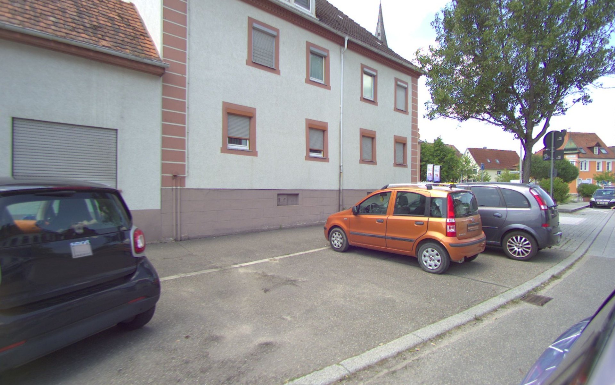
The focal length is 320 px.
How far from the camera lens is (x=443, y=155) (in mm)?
67977

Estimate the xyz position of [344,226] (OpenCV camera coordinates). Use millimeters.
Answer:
(928, 814, 7188)

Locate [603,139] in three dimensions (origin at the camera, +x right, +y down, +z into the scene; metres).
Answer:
(60.59, -9.51, 64.24)

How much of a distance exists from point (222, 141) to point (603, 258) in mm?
9593

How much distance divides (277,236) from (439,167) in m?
58.1

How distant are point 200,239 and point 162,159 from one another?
7.22ft

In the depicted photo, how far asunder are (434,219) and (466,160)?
274 ft

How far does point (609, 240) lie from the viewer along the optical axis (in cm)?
930

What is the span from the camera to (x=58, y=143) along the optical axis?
675 cm

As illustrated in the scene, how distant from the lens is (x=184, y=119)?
8529 millimetres

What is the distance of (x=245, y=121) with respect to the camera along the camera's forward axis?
9853 mm

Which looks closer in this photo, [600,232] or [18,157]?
[18,157]

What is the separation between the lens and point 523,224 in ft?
21.9

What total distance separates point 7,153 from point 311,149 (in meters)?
8.70

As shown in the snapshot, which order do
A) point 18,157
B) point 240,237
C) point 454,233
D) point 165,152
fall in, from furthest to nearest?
point 240,237 → point 165,152 → point 18,157 → point 454,233

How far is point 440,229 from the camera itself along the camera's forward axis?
5.60 meters

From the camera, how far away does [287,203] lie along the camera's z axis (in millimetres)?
10958

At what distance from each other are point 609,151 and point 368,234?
80961 mm

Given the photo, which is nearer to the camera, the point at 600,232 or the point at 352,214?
the point at 352,214

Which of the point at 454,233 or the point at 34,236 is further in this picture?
the point at 454,233

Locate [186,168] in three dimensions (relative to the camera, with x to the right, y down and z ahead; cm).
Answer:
(-314, -52, 856)

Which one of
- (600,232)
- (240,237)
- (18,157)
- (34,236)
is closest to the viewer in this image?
(34,236)

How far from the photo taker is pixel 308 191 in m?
11.5
